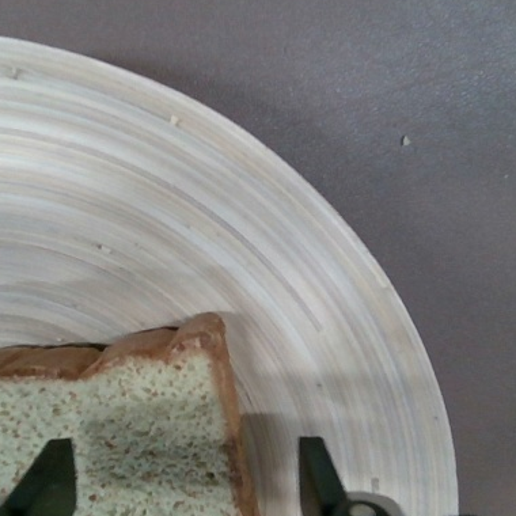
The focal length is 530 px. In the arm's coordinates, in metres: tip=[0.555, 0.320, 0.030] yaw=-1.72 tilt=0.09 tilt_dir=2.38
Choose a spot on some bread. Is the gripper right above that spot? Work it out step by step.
Bread: pixel (145, 406)
Spot straight below the gripper: (185, 458)
Gap right in the image ≈ -0.011 m
Gap up in the image ≈ 0.020 m
Image right, in the arm's axes = (cos(yaw), sin(yaw)) = (cos(-1.72), sin(-1.72)) = (-0.149, -0.989)
Image up, in the arm's axes = (-sin(yaw), cos(yaw)) = (0.989, -0.149)
Move = gap right × image right + gap up × image up = -0.011 × (-0.149, -0.989) + 0.020 × (0.989, -0.149) = (0.021, 0.008) m
Goal = tip + move = (0.555, 0.320) + (0.021, 0.008) = (0.576, 0.328) m
Length of the move = √(0.021² + 0.008²) = 0.022 m
Lined up (within 0.02 m)? 0.022 ≥ 0.02, so no
